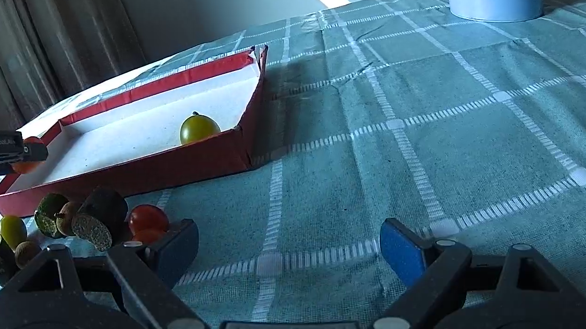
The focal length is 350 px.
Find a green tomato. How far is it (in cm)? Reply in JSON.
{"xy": [195, 122], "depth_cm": 27.7}
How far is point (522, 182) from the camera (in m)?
0.16
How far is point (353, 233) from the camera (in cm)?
17.2
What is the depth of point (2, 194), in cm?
29.9
